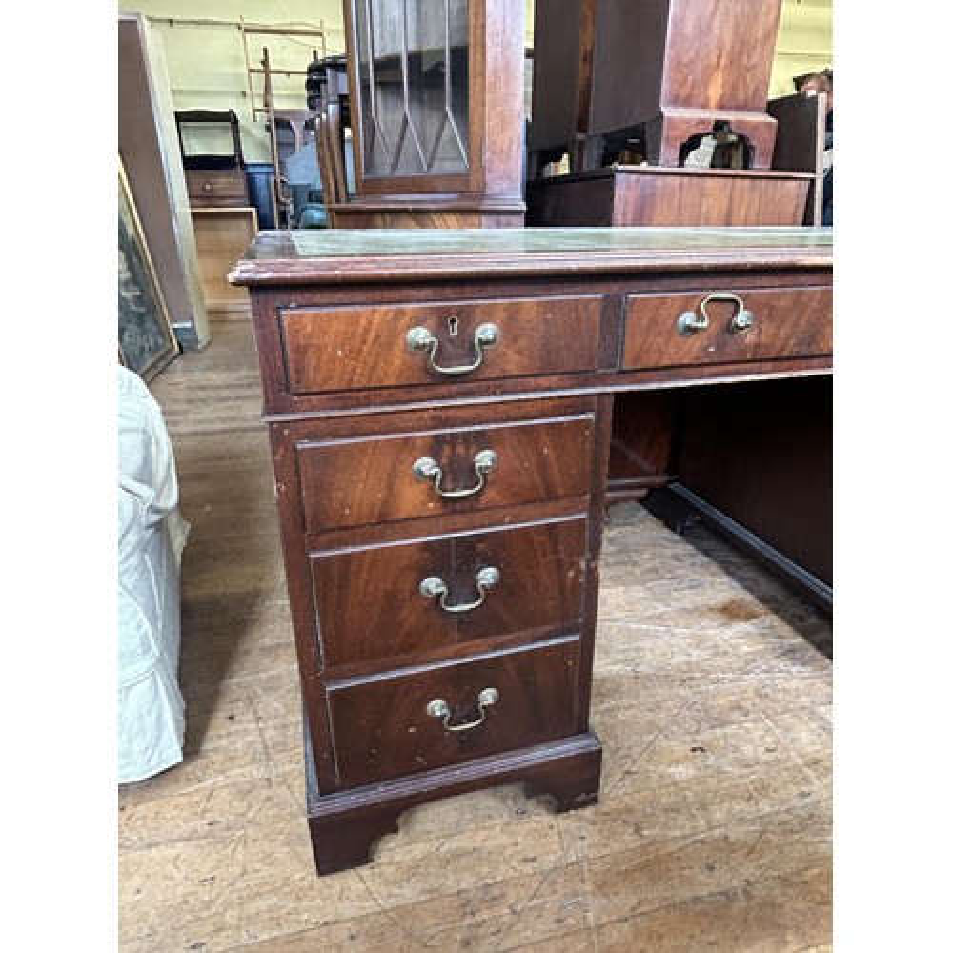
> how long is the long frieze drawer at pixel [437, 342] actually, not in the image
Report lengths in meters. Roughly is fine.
0.33
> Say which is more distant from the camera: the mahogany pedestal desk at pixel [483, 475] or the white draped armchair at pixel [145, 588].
white draped armchair
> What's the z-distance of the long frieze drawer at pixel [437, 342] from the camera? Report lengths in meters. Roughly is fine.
0.86
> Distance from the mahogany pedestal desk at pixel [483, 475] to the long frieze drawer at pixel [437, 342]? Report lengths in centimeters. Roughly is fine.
17
